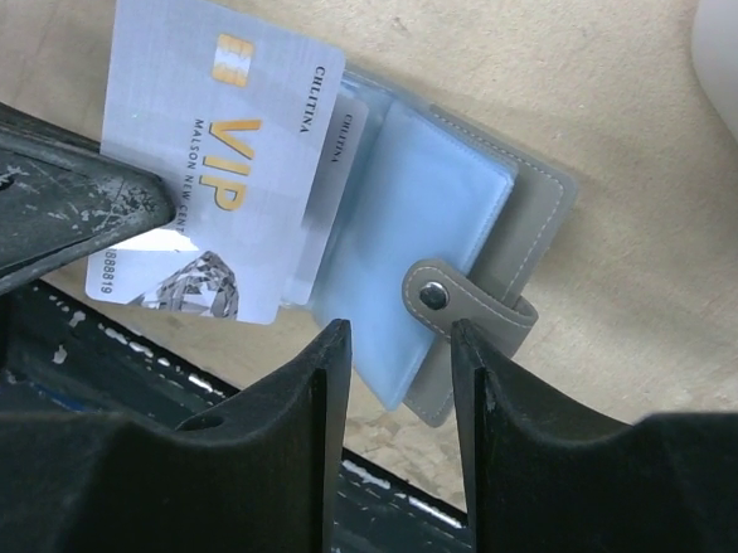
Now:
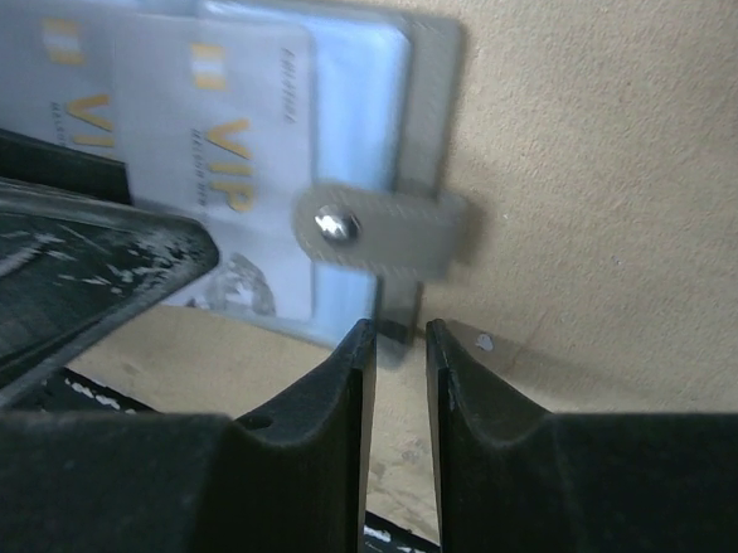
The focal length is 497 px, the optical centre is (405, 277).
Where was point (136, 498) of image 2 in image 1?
on the gripper
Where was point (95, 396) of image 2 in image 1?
[128, 342]
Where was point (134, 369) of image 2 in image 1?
[178, 323]
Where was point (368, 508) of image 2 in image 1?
[375, 460]
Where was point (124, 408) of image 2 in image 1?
[156, 357]
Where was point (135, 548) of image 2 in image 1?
on the gripper
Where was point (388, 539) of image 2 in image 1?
[388, 487]
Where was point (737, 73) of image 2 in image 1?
[715, 187]
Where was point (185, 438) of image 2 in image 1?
on the gripper
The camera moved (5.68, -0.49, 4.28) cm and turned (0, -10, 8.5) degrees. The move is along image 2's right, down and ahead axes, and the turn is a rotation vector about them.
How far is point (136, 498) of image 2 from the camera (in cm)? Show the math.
Same point in image 1: it moves with the camera, so can't triangulate
Depth: about 3.1 cm
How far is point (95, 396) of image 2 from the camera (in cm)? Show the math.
Same point in image 1: (128, 342)
Lens distortion: small
With the camera's turn undone = (128, 342) rotated by (0, 10, -8.5) degrees = (244, 368)
Shift in x = 244 - 95 = 149 px
Pixels from centre = 244 - 405 = -161 px
Depth = (focal length * move right - pixels from centre * move ahead) / shift = (497 * 5.68 - (-161) * 4.28) / 149 = (2822.96 - (-689.08)) / 149 = 3512.04 / 149 = 23.6 cm
